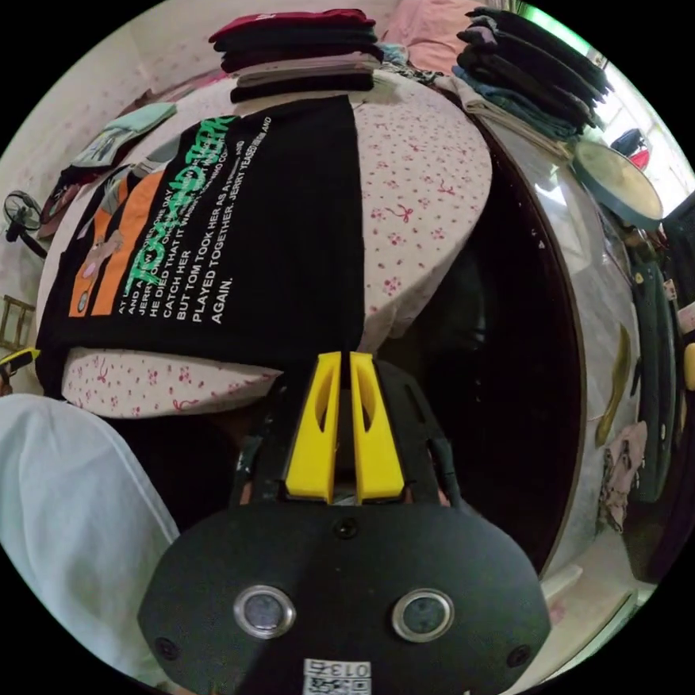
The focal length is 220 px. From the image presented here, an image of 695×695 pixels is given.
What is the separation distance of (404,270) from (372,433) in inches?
6.75

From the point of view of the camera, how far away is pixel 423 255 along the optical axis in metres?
0.208

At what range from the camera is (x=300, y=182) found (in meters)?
0.218

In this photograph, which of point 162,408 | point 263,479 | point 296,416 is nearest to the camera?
point 263,479

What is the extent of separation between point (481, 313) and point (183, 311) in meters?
0.676

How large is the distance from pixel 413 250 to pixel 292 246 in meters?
0.120

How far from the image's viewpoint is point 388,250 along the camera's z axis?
0.680ft

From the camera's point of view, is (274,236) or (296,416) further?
(274,236)

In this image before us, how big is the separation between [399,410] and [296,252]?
17.7 cm

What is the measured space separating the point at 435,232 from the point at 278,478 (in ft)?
0.841

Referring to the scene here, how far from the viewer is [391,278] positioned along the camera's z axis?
201 millimetres

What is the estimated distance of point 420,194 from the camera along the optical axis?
0.227 m

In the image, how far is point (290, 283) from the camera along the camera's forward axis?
19.3 centimetres

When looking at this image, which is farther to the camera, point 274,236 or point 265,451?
point 274,236

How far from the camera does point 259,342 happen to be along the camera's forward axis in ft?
0.597

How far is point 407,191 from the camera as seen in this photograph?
0.227 metres

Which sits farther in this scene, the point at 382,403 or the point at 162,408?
the point at 162,408

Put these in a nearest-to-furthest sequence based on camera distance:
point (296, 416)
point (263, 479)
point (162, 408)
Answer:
1. point (263, 479)
2. point (296, 416)
3. point (162, 408)

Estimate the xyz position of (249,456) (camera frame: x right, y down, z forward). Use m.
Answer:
(-0.032, 0.036, 0.064)

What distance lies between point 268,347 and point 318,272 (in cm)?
8.0

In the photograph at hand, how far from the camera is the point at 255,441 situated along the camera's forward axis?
0.228 feet

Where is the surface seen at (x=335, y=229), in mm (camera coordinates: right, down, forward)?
(-11, -116, 203)

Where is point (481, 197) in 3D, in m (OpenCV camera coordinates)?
(0.185, -0.205, 0.235)
